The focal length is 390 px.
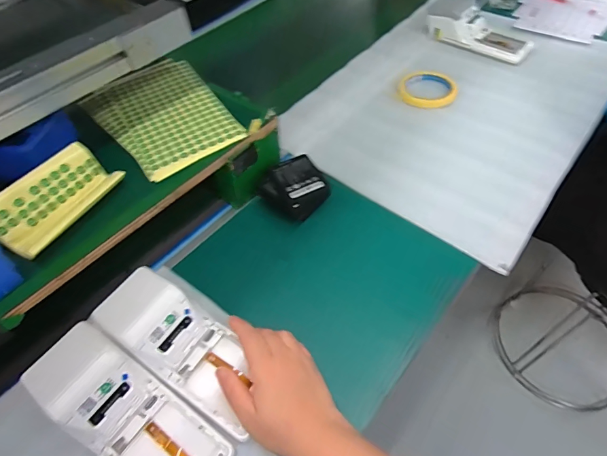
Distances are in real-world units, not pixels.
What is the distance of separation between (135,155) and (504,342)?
1.101 m

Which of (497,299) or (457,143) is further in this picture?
(497,299)

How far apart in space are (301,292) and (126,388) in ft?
0.831

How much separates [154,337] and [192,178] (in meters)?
0.176

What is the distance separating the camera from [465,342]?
1136 millimetres

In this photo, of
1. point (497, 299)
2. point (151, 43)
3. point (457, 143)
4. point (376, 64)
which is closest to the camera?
point (151, 43)

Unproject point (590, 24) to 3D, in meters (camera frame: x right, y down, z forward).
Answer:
(0.583, -0.413, 0.791)

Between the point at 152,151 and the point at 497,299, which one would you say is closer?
the point at 152,151

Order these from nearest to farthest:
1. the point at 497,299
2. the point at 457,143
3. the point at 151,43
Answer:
the point at 151,43
the point at 457,143
the point at 497,299

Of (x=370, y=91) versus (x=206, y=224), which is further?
(x=370, y=91)

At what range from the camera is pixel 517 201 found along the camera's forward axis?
54.0 centimetres

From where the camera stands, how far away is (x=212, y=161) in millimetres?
464

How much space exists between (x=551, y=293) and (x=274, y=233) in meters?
1.005

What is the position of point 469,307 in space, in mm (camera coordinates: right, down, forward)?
(492, 236, 1150)

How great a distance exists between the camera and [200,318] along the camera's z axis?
0.419 meters

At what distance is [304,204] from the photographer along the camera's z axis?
503mm

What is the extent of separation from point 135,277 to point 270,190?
0.199m

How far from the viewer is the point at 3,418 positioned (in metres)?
0.383

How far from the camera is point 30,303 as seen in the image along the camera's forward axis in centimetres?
36.7

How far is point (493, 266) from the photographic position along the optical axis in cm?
46.6

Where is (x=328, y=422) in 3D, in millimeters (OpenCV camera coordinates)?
(22, 172, 341)

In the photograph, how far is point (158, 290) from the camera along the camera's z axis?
0.405m

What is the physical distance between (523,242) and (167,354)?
0.436 meters
